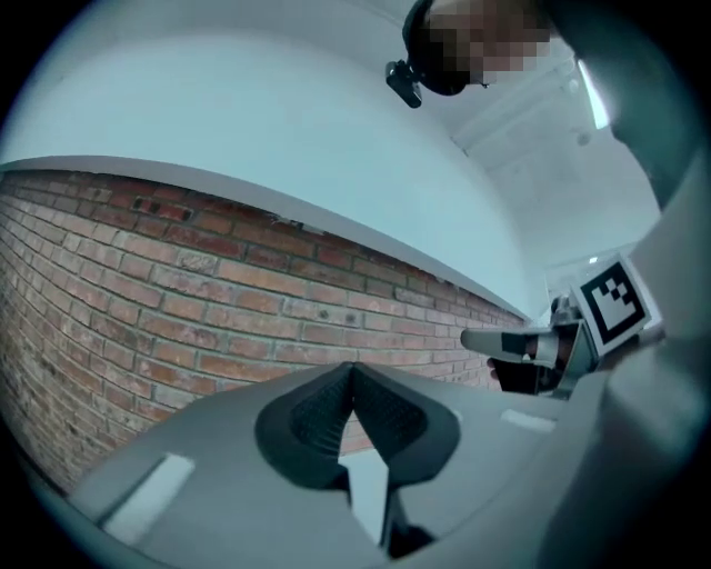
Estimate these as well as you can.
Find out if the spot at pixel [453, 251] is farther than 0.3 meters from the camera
yes
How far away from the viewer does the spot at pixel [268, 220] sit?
0.397 meters
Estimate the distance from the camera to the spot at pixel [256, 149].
0.273 meters
